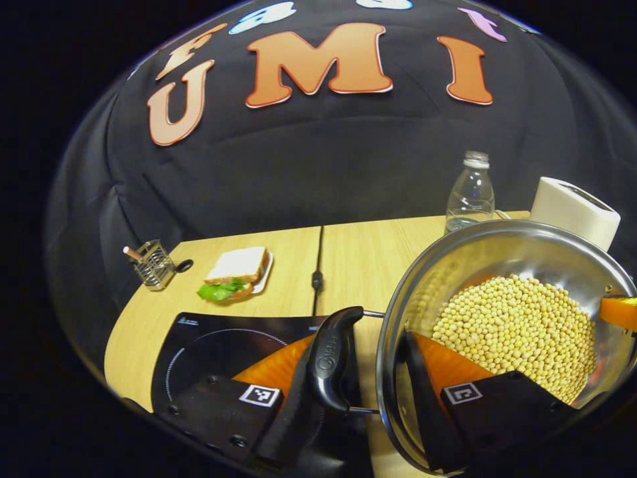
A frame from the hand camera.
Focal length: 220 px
deeper of pixel (x=421, y=135) and the steel pot near (x=497, y=245)	pixel (x=421, y=135)
the black handle near (x=332, y=359) depth from viewpoint	101 millimeters
which farther pixel (x=498, y=232) vs the plate near (x=263, y=279)	the plate near (x=263, y=279)
farther target (pixel (x=512, y=202), pixel (x=233, y=119))	pixel (x=512, y=202)
